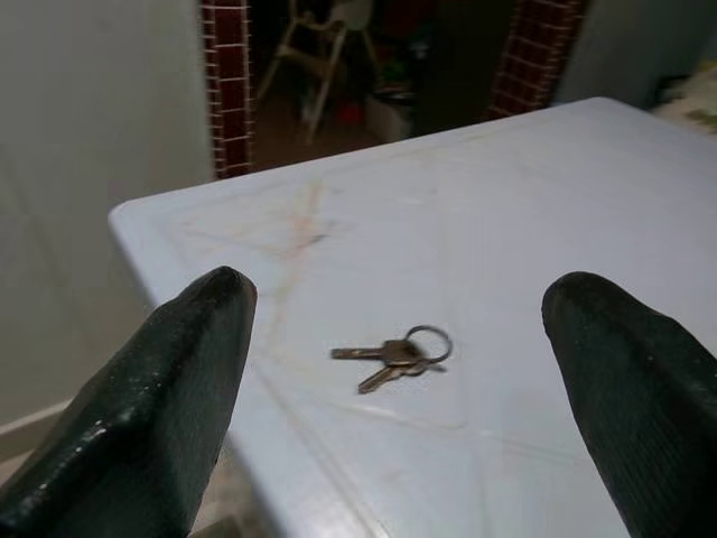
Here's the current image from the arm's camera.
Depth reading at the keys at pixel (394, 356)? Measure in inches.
10.3 inches
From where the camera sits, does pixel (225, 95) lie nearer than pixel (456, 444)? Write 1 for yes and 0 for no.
0
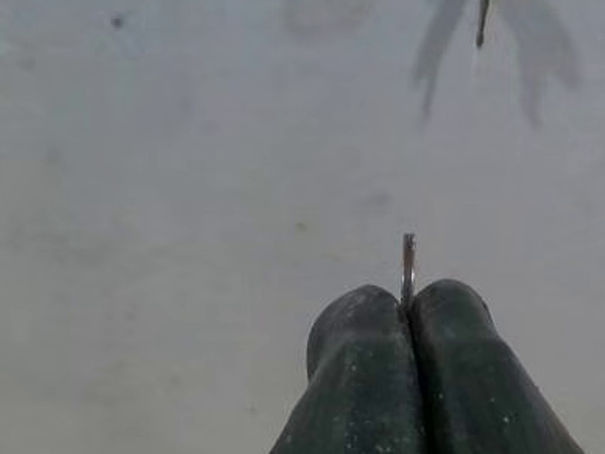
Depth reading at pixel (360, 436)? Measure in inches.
2.4 inches
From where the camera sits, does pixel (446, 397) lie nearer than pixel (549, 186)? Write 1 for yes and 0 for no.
1
